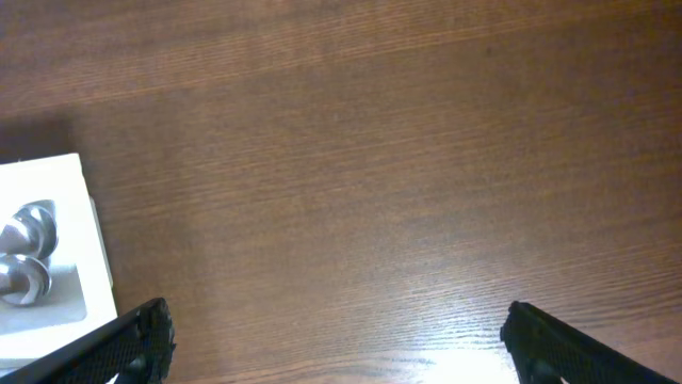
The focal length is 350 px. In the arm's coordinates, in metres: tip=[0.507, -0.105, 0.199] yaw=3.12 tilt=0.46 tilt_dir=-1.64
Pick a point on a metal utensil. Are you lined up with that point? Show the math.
Metal utensil: pixel (25, 275)
Spot straight below the gripper: (332, 239)
Offset right in the picture ≈ -0.227 m
Offset up in the picture ≈ -0.025 m
Picture right, in the arm's axes = (cos(yaw), sin(yaw)) = (cos(3.12), sin(3.12)) = (-1.000, 0.022)
Picture up, in the arm's axes = (-sin(yaw), cos(yaw)) = (-0.022, -1.000)
Move = offset right * picture right + offset up * picture up = -0.227 * (-1.000, 0.022) + (-0.025) * (-0.022, -1.000) = (0.228, 0.020) m
New position = tip + move = (0.507, -0.105) + (0.228, 0.020) = (0.735, -0.085) m
Length of the move = sqrt(0.228^2 + 0.020^2) = 0.229 m
Lined up (within 0.02 m)? 0.229 >= 0.02, so no
